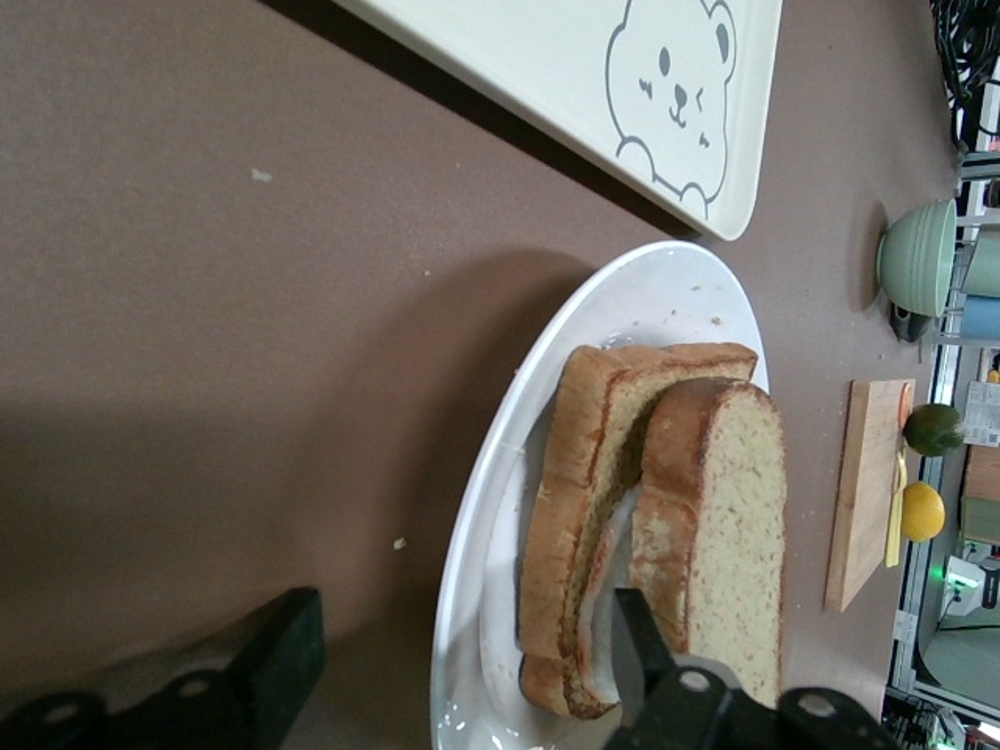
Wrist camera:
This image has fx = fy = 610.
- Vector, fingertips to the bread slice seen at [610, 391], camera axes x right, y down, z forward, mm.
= (40, -60, 7)
